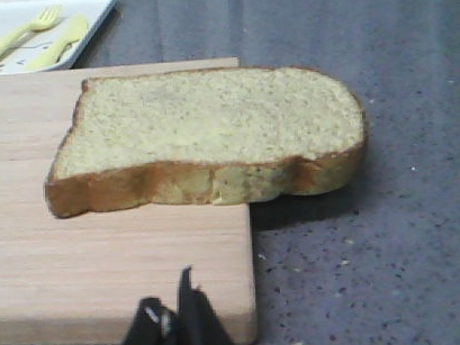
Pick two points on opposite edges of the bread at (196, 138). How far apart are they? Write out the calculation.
Physical span ≈ 13.9 cm
Edge pixels: (58, 149), (364, 125)
Span in pixels = √((364 − 58)² + (149 − 125)²) = 307 px
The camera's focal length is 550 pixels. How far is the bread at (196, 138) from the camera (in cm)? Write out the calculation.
Distance from the camera = focal length × physical span ÷ span in pixels = 550 × 13.9 ÷ 307 = 24.9 cm
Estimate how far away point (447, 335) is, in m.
0.18
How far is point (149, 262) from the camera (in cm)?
20.7
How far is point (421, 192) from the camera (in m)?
0.25
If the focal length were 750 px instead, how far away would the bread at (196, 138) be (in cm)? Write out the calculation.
Distance from the camera = focal length × physical span ÷ span in pixels = 750 × 13.9 ÷ 307 = 34.0 cm
